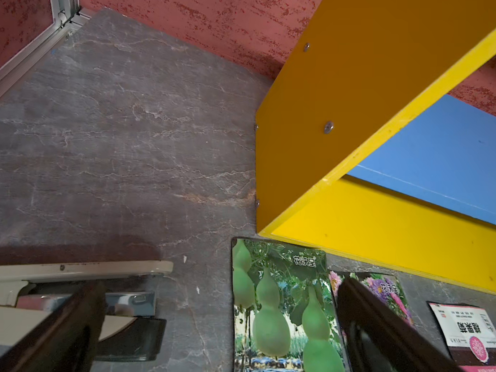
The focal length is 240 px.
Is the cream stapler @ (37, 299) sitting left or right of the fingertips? left
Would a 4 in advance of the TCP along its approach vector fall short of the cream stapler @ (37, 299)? no
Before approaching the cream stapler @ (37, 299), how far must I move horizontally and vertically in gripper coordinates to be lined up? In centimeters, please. 12.7 cm to the left, 7.3 cm down
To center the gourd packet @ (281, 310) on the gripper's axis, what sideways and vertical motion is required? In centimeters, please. 6.1 cm to the right, 15.2 cm down
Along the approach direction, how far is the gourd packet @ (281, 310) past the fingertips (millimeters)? about 88 mm
